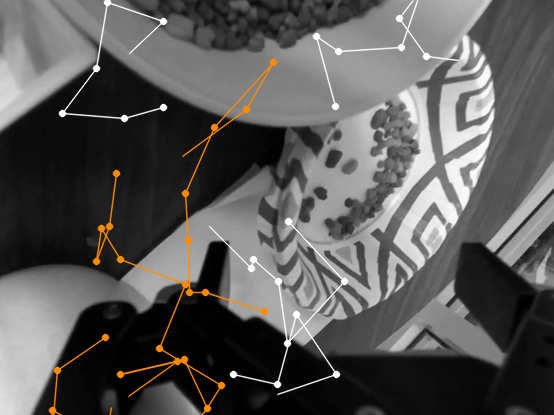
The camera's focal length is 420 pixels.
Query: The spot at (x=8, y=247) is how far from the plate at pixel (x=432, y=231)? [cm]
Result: around 21.8cm
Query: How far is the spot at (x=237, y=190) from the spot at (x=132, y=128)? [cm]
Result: around 6.0cm
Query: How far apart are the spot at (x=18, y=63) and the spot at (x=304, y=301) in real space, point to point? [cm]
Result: around 15.4cm
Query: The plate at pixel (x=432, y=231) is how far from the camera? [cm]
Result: around 25.7cm
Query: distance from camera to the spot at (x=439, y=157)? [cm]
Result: around 25.1cm
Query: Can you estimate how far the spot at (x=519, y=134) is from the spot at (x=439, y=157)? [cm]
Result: around 13.1cm
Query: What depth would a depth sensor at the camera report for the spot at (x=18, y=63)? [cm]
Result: around 8.6cm
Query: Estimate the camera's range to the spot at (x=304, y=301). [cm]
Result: around 20.3cm
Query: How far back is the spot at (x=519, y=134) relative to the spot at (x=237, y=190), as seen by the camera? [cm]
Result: around 13.4cm
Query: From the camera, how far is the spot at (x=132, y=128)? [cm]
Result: around 16.2cm
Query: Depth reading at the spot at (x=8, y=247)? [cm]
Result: around 15.5cm
